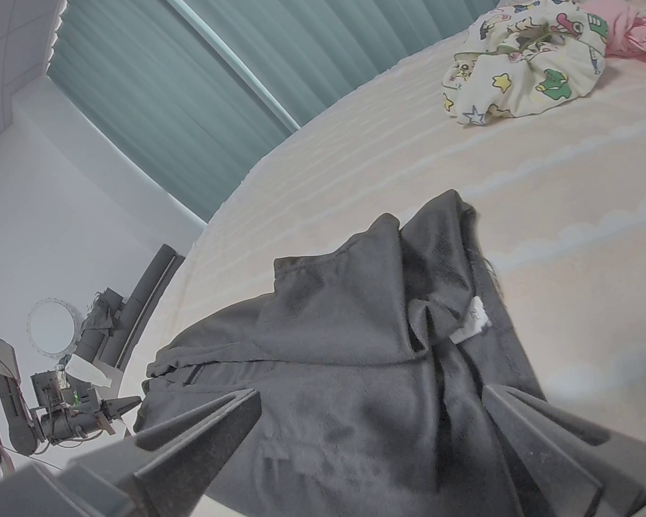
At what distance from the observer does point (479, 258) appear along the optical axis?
131mm

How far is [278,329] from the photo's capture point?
198 millimetres

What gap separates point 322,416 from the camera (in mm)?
124

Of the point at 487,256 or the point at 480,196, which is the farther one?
the point at 480,196

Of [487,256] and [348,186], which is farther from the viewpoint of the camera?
[348,186]

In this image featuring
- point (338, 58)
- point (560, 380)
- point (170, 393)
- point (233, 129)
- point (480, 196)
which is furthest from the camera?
point (233, 129)

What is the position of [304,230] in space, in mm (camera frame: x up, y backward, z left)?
(38, -337, 26)

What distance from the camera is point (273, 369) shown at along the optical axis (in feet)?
0.63

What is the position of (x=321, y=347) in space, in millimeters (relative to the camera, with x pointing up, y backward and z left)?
(-56, -149, 2)

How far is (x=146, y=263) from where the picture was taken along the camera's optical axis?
7.206 ft

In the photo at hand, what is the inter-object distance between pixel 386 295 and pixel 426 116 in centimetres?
31.8

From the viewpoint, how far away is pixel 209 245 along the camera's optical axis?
2.620ft

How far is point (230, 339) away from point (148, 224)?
2.56m

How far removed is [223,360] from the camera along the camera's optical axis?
0.26m

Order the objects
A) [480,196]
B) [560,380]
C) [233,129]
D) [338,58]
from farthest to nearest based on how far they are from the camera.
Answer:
1. [233,129]
2. [338,58]
3. [480,196]
4. [560,380]

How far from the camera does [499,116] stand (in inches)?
7.61

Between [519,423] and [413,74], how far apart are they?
0.79 meters

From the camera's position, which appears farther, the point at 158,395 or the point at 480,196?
the point at 158,395

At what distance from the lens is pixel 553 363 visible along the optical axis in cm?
7.3

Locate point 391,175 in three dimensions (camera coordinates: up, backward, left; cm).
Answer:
(9.7, -26.8, -7.7)

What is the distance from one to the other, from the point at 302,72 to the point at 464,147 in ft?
5.00

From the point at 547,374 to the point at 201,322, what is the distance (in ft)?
1.36

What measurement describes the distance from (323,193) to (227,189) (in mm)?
2038
